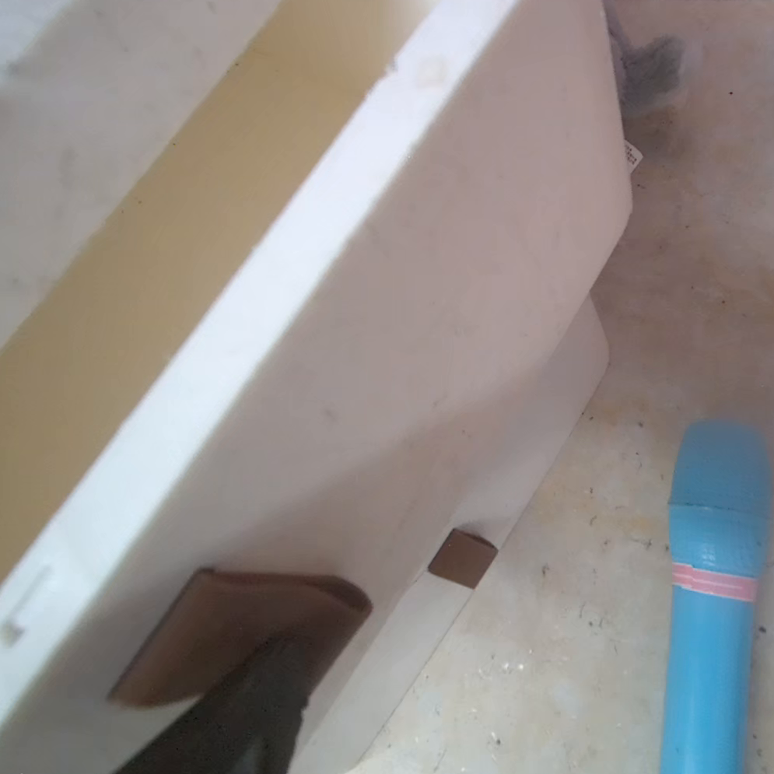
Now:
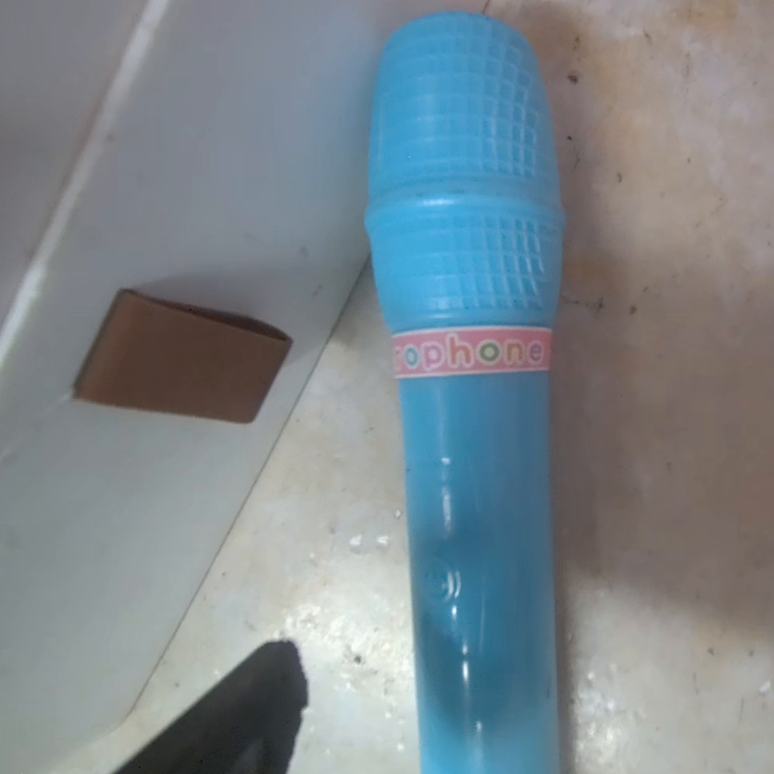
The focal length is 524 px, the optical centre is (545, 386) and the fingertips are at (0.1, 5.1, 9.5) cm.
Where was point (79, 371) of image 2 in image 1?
[431, 561]
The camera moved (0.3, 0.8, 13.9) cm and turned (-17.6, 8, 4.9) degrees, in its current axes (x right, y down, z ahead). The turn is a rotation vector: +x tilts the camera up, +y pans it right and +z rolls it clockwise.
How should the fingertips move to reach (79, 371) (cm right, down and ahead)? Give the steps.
In image 1: (431, 561)
Lens distortion: small
Without the rotation = (431, 561) rotated by (17.6, -8, -4.9) degrees = (368, 409)
Disparity in x = 368 - 79 = 289 px
Pixels from centre = 368 - 545 = -177 px
Depth = (focal length * move right - pixels from centre * move ahead) / disparity = (524 * 0.3 - (-177) * 13.9) / 289 = (157.2 - (-2460.3)) / 289 = 2617.5 / 289 = 9.1 cm
Right of the camera = (x - centre x) * depth / focal length = (79 - 545) * 9.1 / 524 = -8.1 cm
Down from the camera = (y - centre y) * depth / focal length = (371 - 386) * 9.1 / 524 = -0.3 cm
From the fingertips = (right, down, depth) - fingertips = (-8.1, -0.3, 9.1) - (0.1, 5.1, 9.5) = (-8.2, -5.4, -0.4) cm
Between the fingers? no
